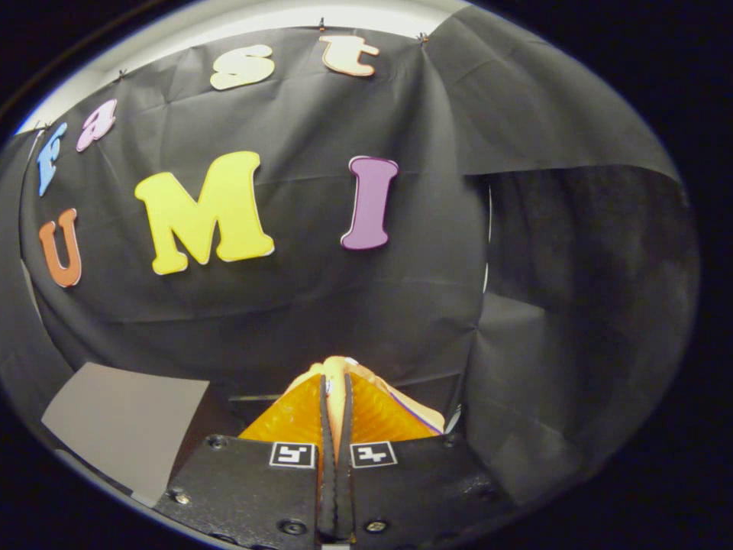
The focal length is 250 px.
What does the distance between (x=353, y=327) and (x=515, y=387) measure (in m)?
0.585

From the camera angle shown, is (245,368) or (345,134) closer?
(345,134)

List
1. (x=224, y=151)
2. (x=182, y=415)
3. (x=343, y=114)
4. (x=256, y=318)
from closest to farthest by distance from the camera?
(x=182, y=415) < (x=224, y=151) < (x=343, y=114) < (x=256, y=318)

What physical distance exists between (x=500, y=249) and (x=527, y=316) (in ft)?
0.764

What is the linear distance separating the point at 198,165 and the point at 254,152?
0.496 ft

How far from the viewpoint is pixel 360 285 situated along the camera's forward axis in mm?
721

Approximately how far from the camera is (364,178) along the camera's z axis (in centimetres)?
59.0

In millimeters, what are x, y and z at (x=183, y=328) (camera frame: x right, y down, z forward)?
(-553, 191, 581)

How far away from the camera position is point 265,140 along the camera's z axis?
478mm

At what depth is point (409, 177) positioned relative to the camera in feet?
2.038

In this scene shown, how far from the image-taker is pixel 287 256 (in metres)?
0.611

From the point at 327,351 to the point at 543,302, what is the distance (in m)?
0.688

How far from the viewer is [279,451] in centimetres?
5.5

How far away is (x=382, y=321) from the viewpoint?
2.579 feet

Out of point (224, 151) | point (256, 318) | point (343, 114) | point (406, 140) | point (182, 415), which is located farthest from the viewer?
point (256, 318)

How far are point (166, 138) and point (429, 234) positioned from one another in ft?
2.645

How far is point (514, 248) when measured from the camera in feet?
1.928

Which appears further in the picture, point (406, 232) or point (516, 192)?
point (406, 232)

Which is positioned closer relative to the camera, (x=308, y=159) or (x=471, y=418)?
(x=308, y=159)

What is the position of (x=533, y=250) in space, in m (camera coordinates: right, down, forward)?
(0.439, -0.072, 0.529)

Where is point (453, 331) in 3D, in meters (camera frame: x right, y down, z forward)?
(0.278, 0.201, 0.729)

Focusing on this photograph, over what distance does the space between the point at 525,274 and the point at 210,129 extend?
936mm

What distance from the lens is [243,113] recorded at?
42.8cm
